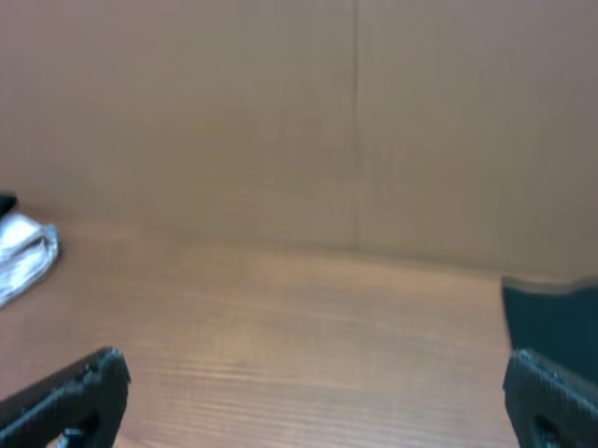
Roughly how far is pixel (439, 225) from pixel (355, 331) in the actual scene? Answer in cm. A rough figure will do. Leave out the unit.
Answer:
21
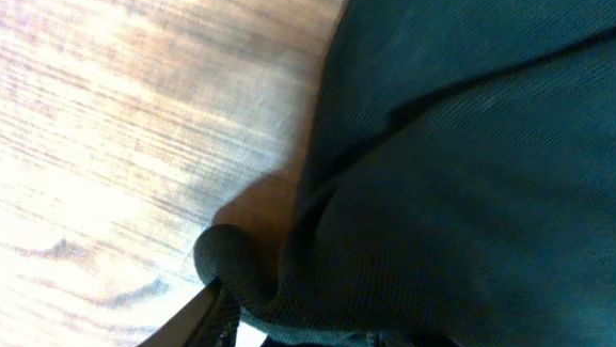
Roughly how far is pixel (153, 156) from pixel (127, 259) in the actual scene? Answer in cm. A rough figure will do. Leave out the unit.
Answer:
4
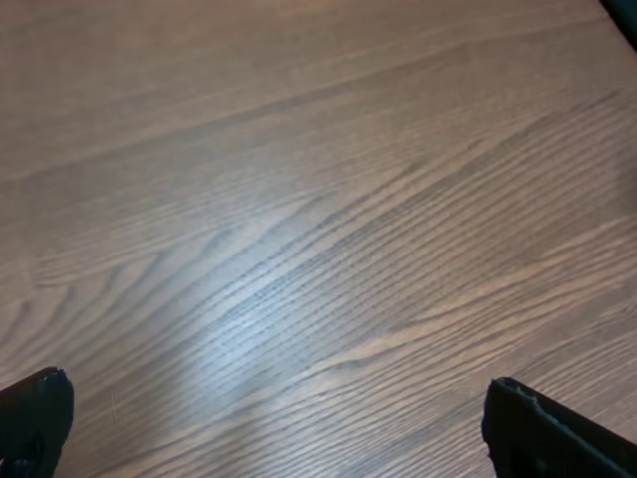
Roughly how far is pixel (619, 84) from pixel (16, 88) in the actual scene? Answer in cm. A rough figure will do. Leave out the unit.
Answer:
59
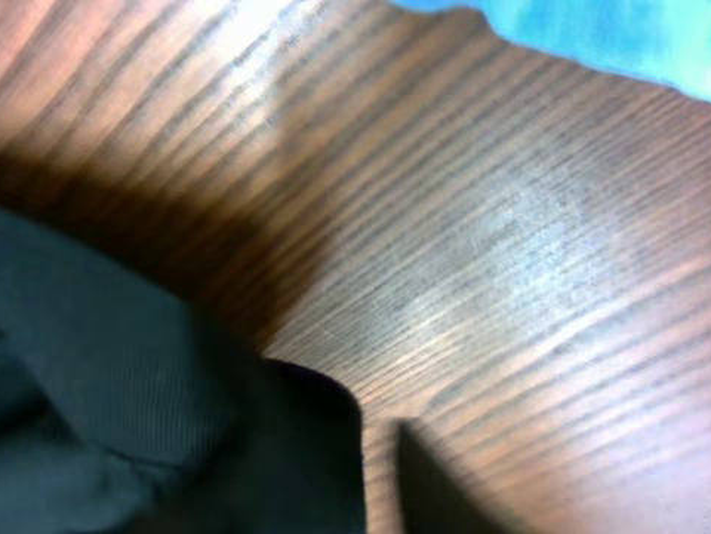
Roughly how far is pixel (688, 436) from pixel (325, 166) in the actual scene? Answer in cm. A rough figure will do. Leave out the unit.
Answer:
17
